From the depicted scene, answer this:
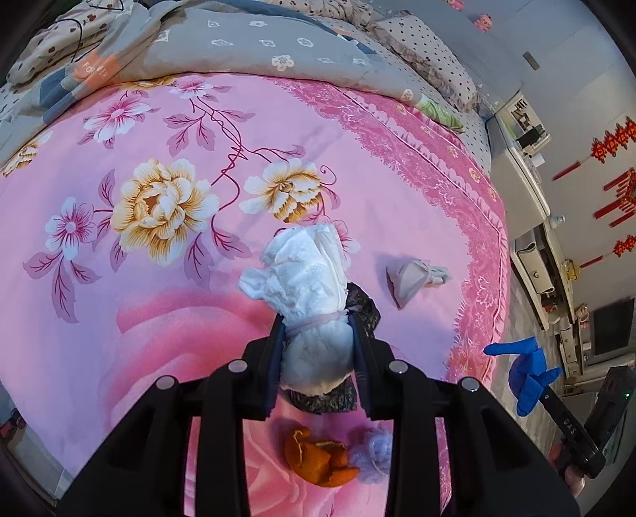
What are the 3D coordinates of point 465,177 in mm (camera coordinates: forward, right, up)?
(493, 353, 194)

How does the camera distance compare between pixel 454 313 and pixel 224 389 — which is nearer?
pixel 224 389

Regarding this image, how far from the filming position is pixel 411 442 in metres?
0.04

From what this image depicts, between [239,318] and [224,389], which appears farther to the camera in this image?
[239,318]

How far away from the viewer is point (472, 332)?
31.3 cm

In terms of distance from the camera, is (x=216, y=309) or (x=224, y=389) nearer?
(x=224, y=389)

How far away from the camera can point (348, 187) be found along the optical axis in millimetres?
315

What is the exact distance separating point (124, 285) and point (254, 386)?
16.6 cm

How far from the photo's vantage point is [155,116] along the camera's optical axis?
0.22 meters

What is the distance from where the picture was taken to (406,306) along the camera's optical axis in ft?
0.94

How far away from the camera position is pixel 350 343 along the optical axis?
4.06 inches

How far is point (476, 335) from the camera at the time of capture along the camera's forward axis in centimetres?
31.6

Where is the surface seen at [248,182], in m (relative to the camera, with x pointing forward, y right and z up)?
(0.253, -0.078, 0.083)

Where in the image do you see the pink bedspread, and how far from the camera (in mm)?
(119, 318), 144 mm

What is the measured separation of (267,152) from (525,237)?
2.19 metres

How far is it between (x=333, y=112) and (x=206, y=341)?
1.295ft

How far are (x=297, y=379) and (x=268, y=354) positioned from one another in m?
0.02

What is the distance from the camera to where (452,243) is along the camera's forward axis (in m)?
0.37
